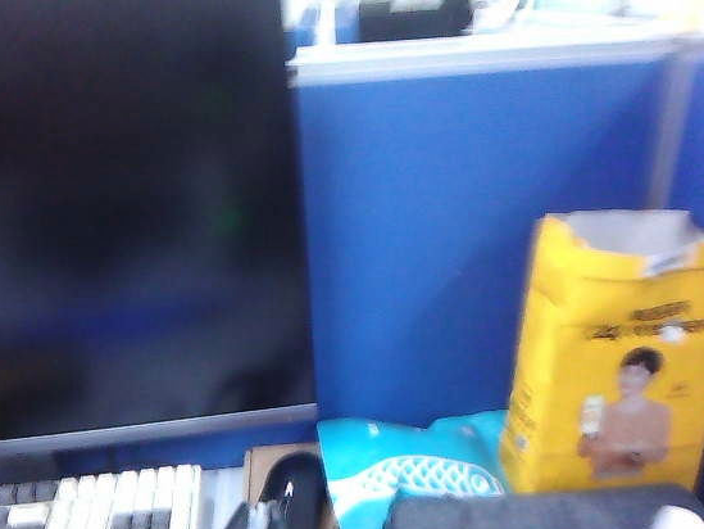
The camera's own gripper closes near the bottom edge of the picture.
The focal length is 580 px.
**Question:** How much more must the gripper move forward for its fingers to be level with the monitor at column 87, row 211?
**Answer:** The monitor at column 87, row 211 is 31.1 cm ahead.

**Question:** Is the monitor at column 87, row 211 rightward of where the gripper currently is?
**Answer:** No

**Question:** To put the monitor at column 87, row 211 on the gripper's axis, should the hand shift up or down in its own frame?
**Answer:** Move down.

